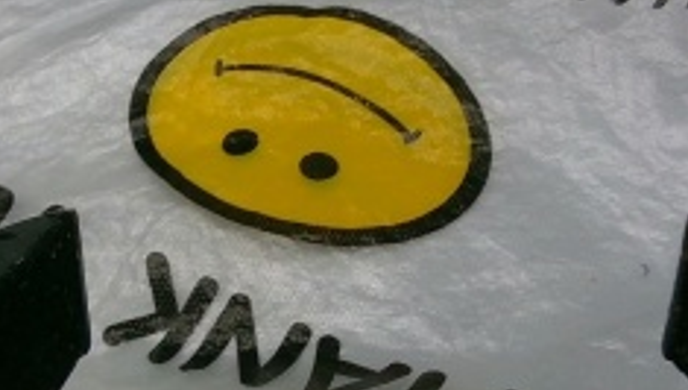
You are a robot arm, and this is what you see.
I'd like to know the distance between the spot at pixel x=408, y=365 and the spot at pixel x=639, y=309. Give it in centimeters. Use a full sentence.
The direct distance between the spot at pixel x=408, y=365 and the spot at pixel x=639, y=309 works out to 6.2cm.
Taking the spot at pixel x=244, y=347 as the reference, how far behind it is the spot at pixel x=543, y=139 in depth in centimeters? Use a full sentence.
The extra depth of the spot at pixel x=543, y=139 over the spot at pixel x=244, y=347 is 4.2cm.
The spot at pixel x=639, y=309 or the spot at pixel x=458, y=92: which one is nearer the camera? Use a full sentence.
When the spot at pixel x=639, y=309 and the spot at pixel x=458, y=92 are compared by distance to the camera, the closer is the spot at pixel x=639, y=309.
